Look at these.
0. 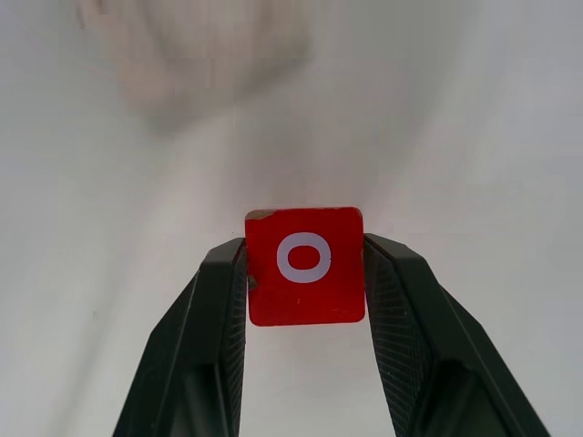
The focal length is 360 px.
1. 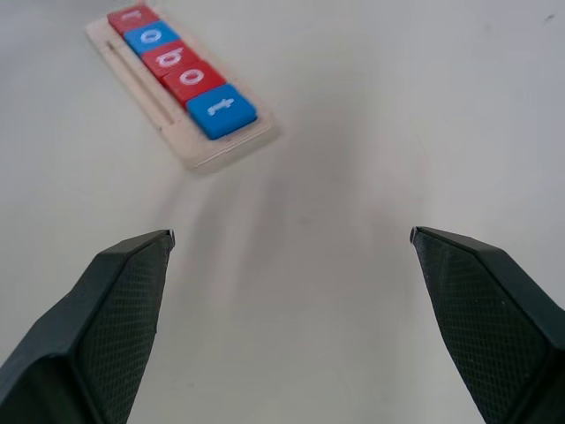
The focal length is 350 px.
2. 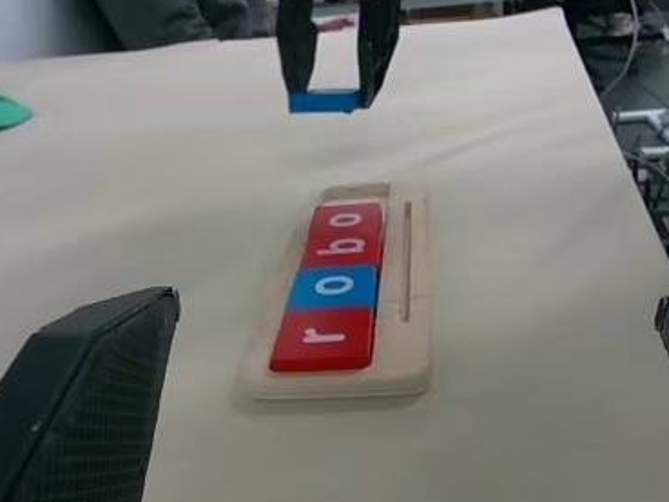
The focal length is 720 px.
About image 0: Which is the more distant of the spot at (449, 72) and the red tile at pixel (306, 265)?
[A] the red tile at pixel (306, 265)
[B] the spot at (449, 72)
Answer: B
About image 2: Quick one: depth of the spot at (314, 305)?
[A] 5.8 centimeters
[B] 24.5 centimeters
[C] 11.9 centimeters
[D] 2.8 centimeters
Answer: B
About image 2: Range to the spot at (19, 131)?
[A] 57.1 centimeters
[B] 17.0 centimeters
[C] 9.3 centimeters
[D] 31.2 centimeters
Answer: A
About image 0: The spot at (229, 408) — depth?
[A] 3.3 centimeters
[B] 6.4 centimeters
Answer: B
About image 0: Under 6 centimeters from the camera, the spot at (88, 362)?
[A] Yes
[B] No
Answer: B
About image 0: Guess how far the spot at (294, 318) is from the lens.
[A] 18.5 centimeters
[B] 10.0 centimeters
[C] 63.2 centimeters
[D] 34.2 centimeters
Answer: B
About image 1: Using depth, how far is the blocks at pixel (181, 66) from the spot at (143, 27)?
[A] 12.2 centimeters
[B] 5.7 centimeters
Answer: B
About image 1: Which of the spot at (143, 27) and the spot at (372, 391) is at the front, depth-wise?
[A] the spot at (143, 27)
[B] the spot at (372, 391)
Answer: B
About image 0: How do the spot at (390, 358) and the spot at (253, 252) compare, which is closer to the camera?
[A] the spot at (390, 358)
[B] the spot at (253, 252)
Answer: A
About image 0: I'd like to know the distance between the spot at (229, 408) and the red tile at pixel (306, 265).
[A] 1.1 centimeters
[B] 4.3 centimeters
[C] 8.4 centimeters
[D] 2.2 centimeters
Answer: B
